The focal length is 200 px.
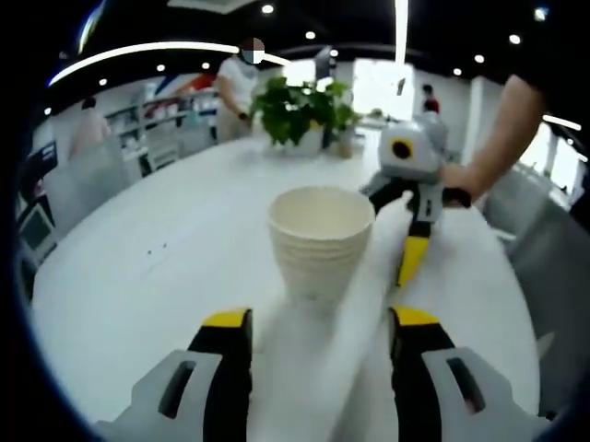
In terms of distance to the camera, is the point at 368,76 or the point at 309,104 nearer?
the point at 309,104

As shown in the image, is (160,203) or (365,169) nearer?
(160,203)

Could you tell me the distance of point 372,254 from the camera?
259 mm

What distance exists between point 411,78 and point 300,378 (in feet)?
17.89

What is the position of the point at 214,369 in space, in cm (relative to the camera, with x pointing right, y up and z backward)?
(-3.8, -5.4, -5.2)

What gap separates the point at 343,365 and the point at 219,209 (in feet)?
1.11

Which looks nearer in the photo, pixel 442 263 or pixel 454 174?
pixel 454 174

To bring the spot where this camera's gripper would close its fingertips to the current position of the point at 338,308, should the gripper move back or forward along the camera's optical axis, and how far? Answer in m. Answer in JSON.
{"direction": "forward", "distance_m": 0.065}

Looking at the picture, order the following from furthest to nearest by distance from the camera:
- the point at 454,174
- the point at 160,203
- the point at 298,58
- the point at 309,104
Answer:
the point at 298,58, the point at 309,104, the point at 160,203, the point at 454,174

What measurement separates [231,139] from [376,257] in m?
1.39

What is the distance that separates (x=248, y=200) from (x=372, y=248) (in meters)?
0.26

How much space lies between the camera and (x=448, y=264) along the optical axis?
237 mm

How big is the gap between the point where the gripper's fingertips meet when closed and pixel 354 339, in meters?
0.08

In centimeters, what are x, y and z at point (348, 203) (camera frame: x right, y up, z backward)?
(2.6, 1.7, -14.8)

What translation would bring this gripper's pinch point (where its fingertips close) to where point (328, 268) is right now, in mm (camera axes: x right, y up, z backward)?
(11, 24, 5)

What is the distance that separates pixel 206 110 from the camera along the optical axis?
3.87m

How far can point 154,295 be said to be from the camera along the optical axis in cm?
17.7

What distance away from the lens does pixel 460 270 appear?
0.23m

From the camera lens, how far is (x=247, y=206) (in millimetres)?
361

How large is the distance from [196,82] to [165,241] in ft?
18.33

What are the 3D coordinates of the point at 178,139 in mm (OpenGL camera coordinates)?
(-1781, 1131, -1905)

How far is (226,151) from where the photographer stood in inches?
31.75

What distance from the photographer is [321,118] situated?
22.72 inches

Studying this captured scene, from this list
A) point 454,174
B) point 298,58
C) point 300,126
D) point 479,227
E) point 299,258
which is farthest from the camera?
point 298,58

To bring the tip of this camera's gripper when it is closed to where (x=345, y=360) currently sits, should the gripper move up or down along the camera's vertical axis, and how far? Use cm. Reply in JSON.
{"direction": "down", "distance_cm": 6.8}

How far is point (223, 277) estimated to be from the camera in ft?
0.71

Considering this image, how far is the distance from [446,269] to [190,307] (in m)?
0.33
